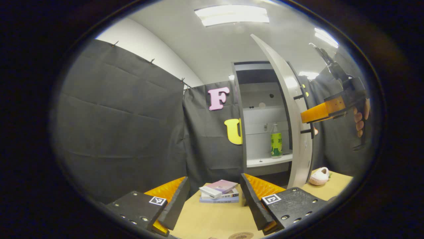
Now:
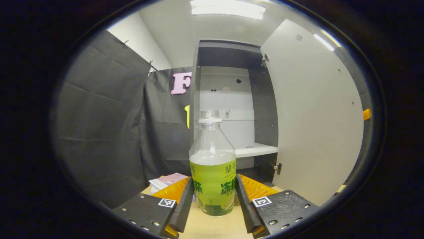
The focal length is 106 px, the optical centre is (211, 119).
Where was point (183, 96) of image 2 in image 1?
[221, 111]
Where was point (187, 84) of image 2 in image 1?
[223, 99]
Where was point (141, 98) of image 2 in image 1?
[181, 115]
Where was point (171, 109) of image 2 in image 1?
[212, 124]
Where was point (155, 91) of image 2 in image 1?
[194, 108]
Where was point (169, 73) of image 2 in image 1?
[204, 90]
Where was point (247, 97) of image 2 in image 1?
[281, 110]
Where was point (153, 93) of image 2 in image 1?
[193, 110]
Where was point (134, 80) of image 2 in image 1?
[172, 99]
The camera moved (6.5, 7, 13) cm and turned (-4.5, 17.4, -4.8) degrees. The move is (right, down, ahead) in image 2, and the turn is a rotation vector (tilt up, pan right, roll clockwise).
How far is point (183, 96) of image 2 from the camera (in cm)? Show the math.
In image 1: (221, 111)
Lens distortion: too large to triangulate
Depth ≈ 109.4 cm
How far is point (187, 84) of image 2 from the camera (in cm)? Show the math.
In image 1: (223, 99)
Lens distortion: too large to triangulate
Depth ≈ 116.4 cm
